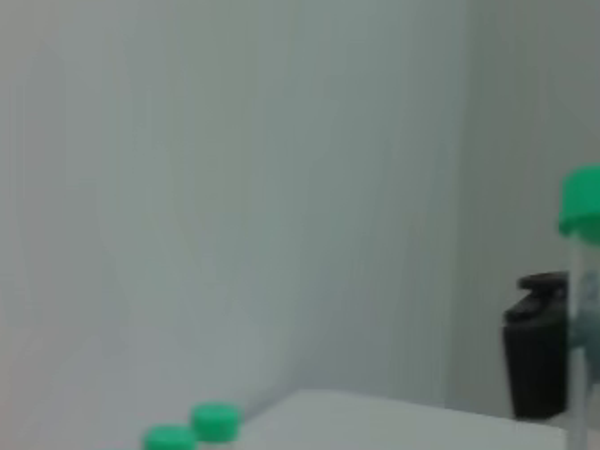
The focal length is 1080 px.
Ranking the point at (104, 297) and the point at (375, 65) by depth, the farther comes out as the point at (375, 65).
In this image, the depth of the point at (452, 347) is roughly 44.6 inches.
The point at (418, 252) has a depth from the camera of 40.5 inches.
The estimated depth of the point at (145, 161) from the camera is 24.2 inches.
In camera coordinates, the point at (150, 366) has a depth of 25.6 inches.
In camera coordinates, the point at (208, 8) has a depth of 26.0 inches.
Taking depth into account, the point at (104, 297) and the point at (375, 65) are 15.1 inches apart.
